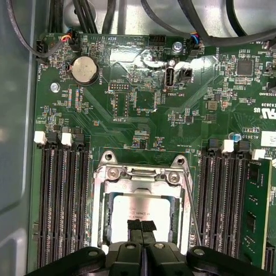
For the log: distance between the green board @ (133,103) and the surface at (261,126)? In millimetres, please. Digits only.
99

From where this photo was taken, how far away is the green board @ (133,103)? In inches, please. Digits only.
7.0

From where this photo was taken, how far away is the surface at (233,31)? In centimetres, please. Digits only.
18.9

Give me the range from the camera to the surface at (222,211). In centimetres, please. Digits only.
17.5

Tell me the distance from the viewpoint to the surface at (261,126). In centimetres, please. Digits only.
17.7

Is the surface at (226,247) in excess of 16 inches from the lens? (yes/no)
no

